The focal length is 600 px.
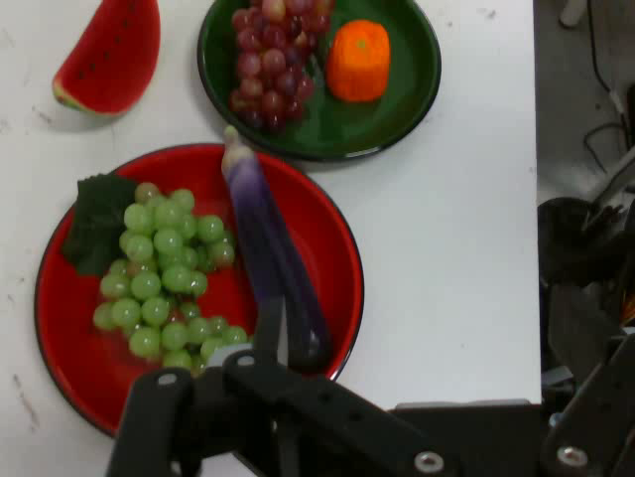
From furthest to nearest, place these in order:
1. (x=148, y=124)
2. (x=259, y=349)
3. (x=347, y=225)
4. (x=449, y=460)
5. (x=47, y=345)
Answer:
(x=148, y=124) > (x=347, y=225) > (x=47, y=345) > (x=259, y=349) > (x=449, y=460)

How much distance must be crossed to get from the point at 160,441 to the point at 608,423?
0.254 feet

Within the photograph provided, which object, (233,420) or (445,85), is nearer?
(233,420)

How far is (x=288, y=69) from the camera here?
20.50 inches

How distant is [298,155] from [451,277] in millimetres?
167

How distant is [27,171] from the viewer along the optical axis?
0.519 m

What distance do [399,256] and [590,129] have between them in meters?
0.960

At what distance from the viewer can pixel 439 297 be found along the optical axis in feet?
1.659

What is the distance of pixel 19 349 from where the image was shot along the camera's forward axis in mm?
464

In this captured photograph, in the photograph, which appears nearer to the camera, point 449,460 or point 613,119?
point 449,460

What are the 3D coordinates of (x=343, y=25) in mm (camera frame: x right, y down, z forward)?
(25, -210, 597)

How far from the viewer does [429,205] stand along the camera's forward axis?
0.536m

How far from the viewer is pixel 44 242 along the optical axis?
1.631 feet

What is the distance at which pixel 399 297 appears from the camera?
0.503 m

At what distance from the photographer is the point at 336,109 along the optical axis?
1.840 feet

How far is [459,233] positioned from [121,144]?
0.309 metres

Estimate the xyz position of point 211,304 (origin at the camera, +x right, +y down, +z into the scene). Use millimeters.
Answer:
(-86, 54, 483)

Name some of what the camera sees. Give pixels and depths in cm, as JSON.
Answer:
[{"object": "watermelon slice", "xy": [110, 56], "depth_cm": 49.5}, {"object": "dark green plate", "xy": [408, 90], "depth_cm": 56.6}, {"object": "purple eggplant", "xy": [267, 249], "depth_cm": 46.2}]
